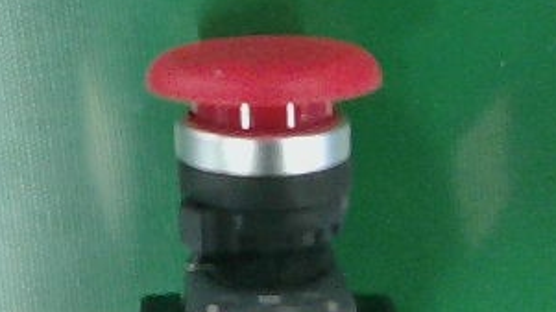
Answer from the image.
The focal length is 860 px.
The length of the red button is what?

Maybe 1.5 inches.

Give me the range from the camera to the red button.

Close to 5.5 inches.

